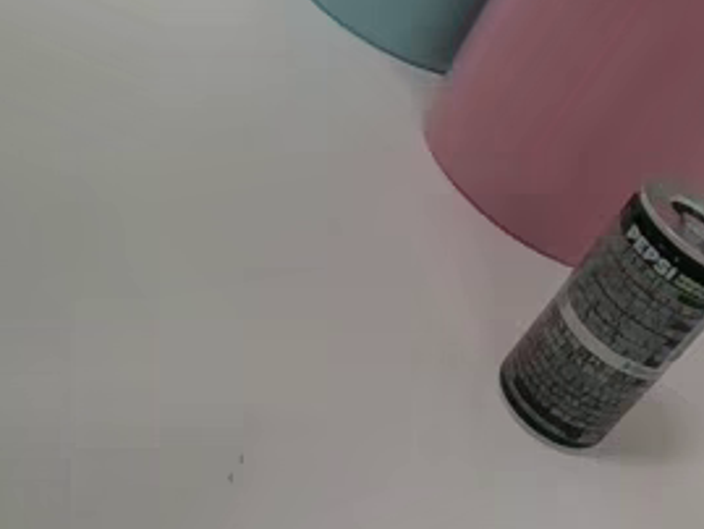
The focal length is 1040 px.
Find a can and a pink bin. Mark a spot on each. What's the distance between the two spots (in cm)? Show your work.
Can: pixel (624, 323), depth ≈ 37.7 cm
Pink bin: pixel (666, 9), depth ≈ 44.4 cm
Difference across the image ≈ 14.0 cm
Depth difference = 44.4 - 37.7 = 6.7 cm
Distance = √(difference across the image² + depth difference²) = √(14.0² + 6.7²) = 15.5 cm
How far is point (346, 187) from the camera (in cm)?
47.0
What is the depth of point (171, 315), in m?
0.36
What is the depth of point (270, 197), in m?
0.44
